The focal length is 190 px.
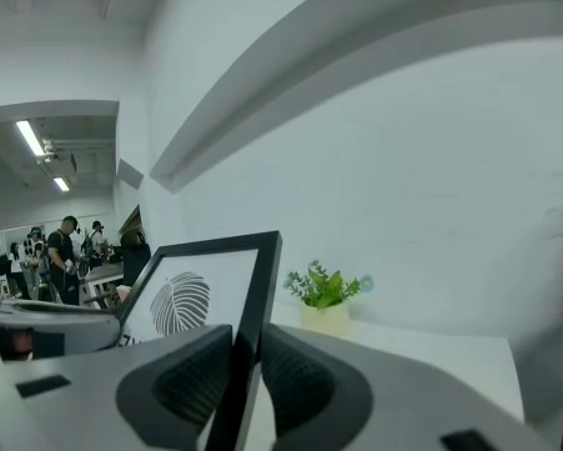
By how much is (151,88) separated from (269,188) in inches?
47.06

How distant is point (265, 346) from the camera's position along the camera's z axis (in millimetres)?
99

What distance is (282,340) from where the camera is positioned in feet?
0.292

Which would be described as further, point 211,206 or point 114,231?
point 114,231

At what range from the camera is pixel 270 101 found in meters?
0.569

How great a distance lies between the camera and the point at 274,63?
1.485 ft

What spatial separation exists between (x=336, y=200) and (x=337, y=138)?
0.520 ft

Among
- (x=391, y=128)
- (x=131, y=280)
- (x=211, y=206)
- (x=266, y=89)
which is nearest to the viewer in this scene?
(x=391, y=128)

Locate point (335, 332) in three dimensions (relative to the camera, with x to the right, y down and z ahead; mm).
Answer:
(132, 247, 406)

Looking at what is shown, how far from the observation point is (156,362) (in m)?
0.051

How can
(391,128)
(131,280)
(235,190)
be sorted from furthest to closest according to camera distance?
(131,280)
(235,190)
(391,128)

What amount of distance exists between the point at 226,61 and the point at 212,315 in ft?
2.063

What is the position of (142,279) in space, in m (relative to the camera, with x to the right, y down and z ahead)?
(-0.132, 0.053, 0.147)

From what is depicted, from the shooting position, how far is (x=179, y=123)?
66.6cm

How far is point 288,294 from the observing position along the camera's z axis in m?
0.619

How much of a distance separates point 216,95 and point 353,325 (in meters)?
0.806

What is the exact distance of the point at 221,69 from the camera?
1.465 feet

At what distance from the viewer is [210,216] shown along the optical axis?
2.955 feet

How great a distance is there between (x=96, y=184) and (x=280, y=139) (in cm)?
572.5

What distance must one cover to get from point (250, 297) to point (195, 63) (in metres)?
0.843

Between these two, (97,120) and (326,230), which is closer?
(326,230)

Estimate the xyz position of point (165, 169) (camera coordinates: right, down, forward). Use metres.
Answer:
(-0.764, -0.388, 1.080)
